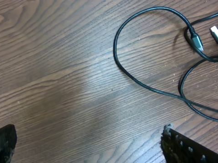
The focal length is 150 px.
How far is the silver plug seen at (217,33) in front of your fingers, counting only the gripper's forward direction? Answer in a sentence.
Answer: The silver plug seen at (217,33) lies ahead of the gripper tips, along the gripper axis, by 192 mm.
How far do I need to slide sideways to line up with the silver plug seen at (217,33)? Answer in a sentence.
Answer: The lateral offset of the silver plug seen at (217,33) from the gripper fingertips is 216 mm to the right.
